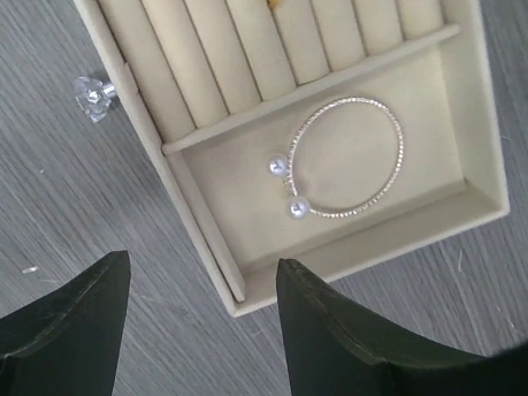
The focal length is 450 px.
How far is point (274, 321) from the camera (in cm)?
24.9
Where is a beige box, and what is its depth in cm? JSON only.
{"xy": [433, 80], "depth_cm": 19.5}
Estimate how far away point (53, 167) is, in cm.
20.8
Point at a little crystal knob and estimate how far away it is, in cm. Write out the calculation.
Location: (96, 96)
Endpoints: (95, 80), (95, 122)
Apparent size = 122 - 80 = 42 px
True size ≈ 1.8 cm
Depth = focal length × true size / apparent size = 450 × 1.8 / 42 = 19.3 cm
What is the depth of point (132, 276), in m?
0.233
